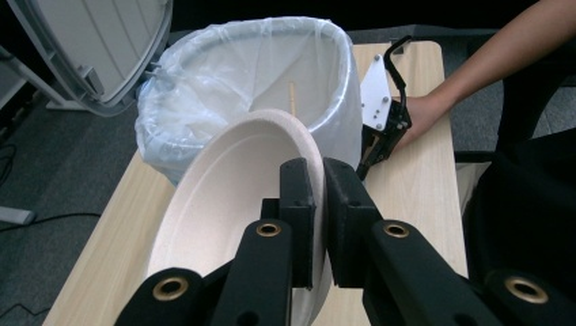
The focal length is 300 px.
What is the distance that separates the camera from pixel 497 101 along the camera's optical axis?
1281mm

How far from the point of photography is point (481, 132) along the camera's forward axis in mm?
1215

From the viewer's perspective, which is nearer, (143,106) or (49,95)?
(143,106)

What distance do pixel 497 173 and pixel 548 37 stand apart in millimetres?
215

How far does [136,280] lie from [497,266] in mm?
559

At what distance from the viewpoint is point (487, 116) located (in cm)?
124.9

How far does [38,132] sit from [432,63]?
7.302 ft

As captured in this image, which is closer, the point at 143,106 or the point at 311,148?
the point at 311,148

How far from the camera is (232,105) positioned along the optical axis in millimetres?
407

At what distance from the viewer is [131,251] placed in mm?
490

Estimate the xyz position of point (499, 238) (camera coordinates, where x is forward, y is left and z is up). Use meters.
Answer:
(0.456, -0.330, -0.117)

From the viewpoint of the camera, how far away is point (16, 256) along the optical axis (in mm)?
1328

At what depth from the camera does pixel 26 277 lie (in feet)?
4.12

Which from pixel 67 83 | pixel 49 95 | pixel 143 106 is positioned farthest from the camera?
pixel 49 95

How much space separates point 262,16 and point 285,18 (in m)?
1.31

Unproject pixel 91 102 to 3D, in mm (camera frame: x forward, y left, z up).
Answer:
(239, 160, 50)

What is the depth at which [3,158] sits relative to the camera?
5.765ft

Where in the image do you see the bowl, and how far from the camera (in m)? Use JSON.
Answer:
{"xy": [223, 197], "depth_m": 0.210}

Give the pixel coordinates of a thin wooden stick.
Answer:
[292,99]
